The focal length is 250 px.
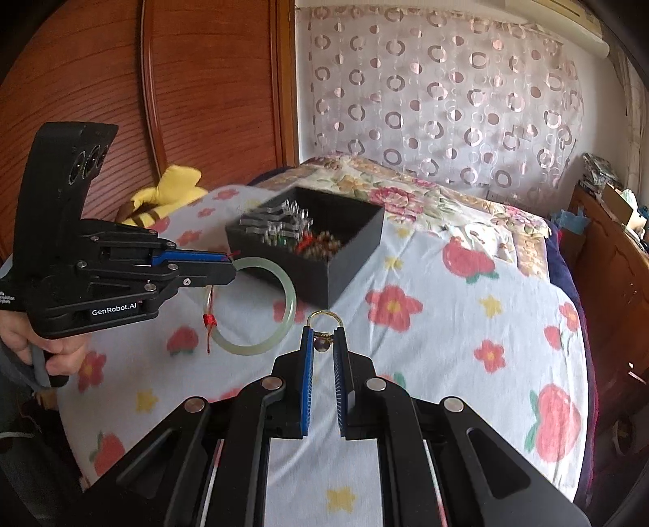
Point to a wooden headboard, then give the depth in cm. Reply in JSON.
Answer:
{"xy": [203, 81], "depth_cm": 68.6}

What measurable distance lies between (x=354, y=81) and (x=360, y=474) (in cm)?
224.3

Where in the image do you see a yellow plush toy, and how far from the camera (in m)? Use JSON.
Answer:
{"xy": [170, 195], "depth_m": 0.623}

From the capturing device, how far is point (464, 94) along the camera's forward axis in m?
1.240

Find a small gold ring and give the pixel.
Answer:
(323, 318)

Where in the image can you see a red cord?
(209, 320)

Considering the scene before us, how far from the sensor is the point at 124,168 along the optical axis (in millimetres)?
603

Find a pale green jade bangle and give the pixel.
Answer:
[284,320]

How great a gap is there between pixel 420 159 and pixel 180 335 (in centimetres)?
204.6

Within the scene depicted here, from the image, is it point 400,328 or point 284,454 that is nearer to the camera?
point 284,454

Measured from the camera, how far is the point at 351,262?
234 millimetres

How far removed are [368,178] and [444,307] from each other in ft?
3.576

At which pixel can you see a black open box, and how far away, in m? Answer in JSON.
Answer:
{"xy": [357, 260], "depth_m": 0.247}

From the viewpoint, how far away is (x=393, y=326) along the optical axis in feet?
0.708

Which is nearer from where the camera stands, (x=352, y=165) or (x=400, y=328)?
(x=400, y=328)

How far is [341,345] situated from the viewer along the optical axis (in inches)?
4.03

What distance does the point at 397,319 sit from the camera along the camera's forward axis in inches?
8.69

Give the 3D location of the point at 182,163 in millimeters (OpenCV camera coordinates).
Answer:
(-549, -430, 793)

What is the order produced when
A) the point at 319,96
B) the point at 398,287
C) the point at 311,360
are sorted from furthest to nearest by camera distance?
the point at 319,96, the point at 398,287, the point at 311,360

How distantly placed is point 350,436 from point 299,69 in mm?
2484

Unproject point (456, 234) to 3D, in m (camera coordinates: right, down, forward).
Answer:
(0.491, -0.141, 0.818)

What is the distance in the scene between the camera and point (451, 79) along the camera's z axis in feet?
3.976

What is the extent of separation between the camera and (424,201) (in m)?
1.029
